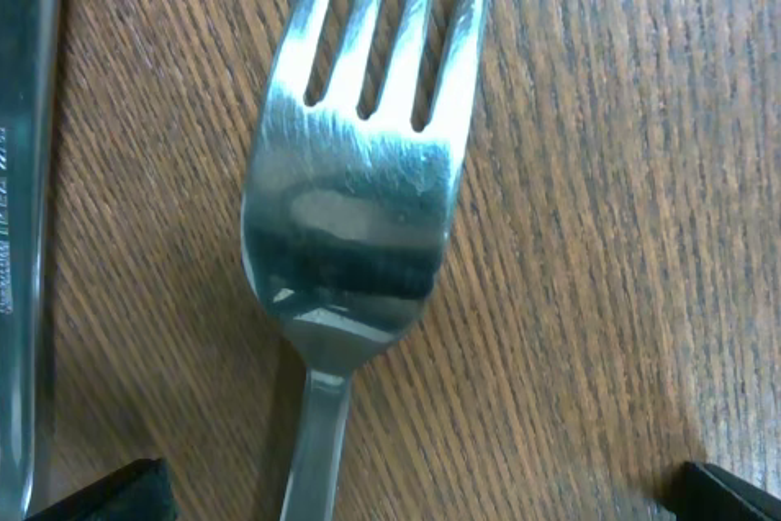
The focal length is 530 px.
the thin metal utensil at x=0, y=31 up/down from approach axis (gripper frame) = 74 millimetres up
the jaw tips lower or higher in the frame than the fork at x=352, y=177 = lower
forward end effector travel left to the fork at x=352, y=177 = 6 millimetres
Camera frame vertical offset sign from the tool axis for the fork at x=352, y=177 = up
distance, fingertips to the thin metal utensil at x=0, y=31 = 96 millimetres
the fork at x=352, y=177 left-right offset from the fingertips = 10 millimetres to the left
